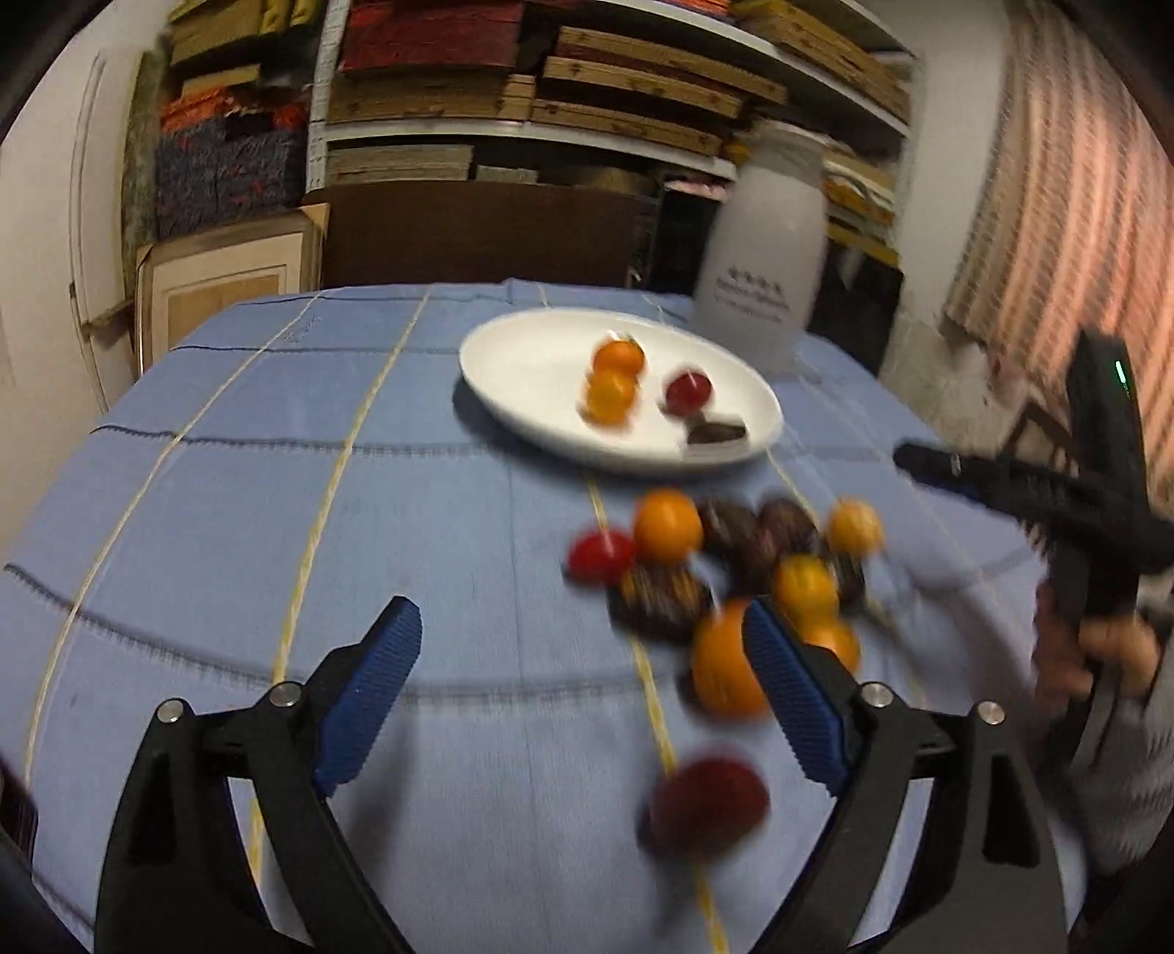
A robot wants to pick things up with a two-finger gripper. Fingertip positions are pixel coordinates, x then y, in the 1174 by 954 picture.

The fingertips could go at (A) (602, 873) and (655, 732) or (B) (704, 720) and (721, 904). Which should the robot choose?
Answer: B

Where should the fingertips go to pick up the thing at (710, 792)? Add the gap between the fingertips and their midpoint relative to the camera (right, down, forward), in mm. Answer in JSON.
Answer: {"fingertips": [[660, 749], [727, 877]], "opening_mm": 59, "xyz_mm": [41, 118, 126]}

